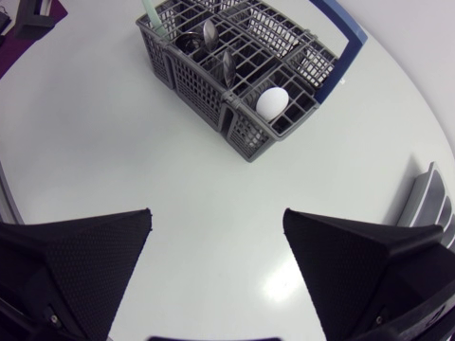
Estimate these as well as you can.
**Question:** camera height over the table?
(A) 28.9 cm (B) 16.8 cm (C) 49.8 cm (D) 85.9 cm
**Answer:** A

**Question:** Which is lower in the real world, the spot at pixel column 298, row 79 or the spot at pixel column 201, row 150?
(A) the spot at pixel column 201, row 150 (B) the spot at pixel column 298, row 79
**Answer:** A

